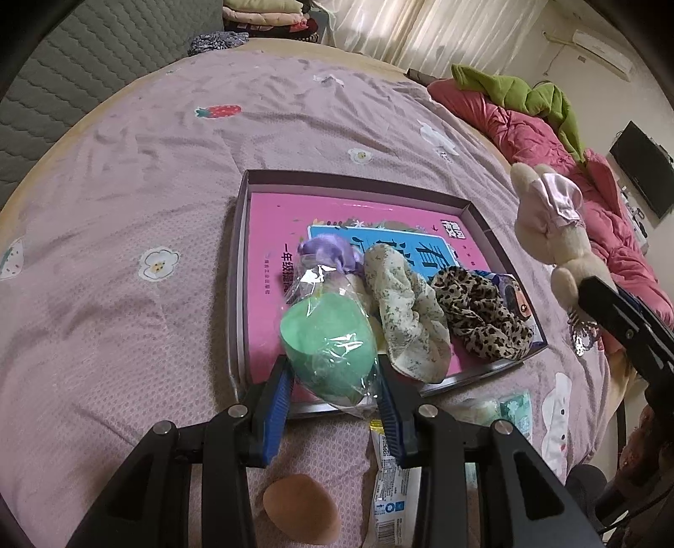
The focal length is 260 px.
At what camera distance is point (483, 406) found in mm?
171

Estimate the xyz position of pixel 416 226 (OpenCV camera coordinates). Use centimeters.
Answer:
(10.0, -8.3, 29.5)

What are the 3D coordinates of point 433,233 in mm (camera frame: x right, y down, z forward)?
(122, -76, 298)

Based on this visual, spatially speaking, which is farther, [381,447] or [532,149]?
[532,149]

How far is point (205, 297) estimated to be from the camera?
0.184 metres

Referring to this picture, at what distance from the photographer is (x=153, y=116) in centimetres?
26.8

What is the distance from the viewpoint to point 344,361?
0.330 feet

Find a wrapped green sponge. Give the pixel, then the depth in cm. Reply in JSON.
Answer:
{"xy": [329, 337], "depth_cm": 10.6}

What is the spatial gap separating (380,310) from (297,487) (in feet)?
0.400

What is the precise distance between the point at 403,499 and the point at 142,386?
0.659 ft

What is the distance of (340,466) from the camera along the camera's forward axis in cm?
14.9

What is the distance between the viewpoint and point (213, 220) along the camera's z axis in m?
0.220

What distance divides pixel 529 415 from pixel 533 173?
215 mm

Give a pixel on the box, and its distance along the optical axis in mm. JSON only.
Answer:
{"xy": [354, 179], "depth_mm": 273}

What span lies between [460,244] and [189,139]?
38.8 cm

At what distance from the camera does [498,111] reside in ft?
2.101

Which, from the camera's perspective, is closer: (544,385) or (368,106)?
(544,385)

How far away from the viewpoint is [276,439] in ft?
0.258
